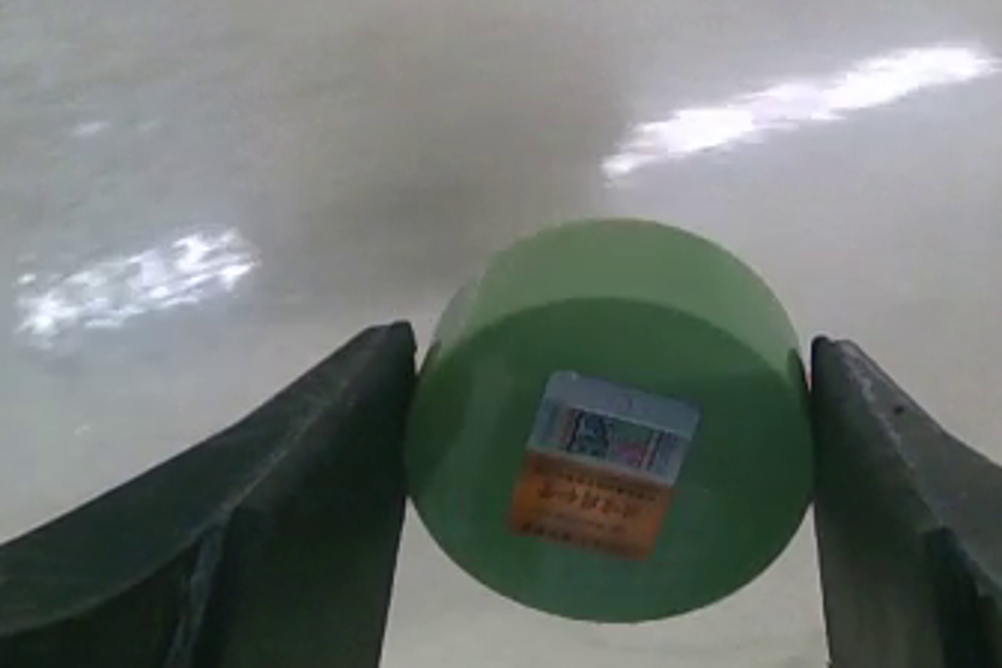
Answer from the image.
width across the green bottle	4.4 centimetres
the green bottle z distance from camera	13.1 centimetres
